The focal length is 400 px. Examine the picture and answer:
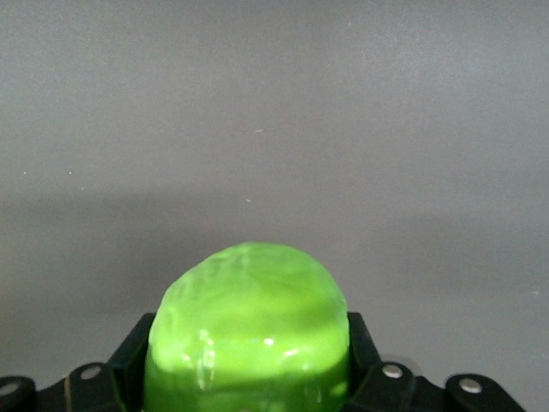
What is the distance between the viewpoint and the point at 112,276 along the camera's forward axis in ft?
1.231

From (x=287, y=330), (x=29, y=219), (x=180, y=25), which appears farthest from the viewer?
(x=29, y=219)

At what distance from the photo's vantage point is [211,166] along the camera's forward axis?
34.9cm

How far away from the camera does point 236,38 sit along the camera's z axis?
1.058 ft

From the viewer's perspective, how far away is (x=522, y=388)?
402 millimetres

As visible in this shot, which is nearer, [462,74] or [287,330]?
[287,330]

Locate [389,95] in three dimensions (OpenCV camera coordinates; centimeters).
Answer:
(9.7, -9.4, 33.3)

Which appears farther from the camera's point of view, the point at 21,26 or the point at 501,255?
the point at 501,255

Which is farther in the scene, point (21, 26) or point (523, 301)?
point (523, 301)

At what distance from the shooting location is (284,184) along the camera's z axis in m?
0.353

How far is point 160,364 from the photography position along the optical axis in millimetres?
112

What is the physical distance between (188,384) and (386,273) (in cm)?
29.6

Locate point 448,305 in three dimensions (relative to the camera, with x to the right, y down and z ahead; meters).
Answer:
(0.166, 0.094, 0.380)

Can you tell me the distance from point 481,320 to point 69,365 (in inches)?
16.15

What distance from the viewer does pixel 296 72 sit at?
0.329m

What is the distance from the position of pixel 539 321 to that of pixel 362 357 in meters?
0.354

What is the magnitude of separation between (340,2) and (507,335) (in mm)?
347

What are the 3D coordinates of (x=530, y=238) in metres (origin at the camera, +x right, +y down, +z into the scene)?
(0.235, 0.030, 0.364)

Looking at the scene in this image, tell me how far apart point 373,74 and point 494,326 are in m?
0.268

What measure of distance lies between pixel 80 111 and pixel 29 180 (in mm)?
81

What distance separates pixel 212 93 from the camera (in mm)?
334

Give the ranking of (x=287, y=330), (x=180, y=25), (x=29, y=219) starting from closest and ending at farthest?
(x=287, y=330) < (x=180, y=25) < (x=29, y=219)

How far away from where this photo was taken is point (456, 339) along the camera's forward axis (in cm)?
38.9
